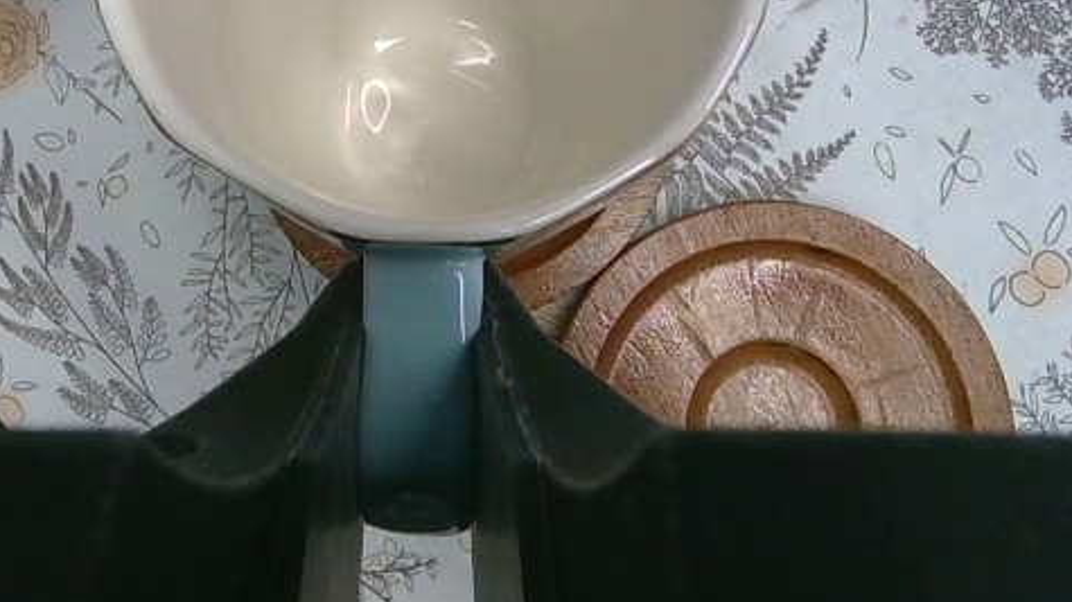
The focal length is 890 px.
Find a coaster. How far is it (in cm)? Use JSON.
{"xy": [768, 316], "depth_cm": 21.7}
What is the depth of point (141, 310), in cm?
23.6
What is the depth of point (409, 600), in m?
0.220
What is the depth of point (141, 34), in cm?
10.6
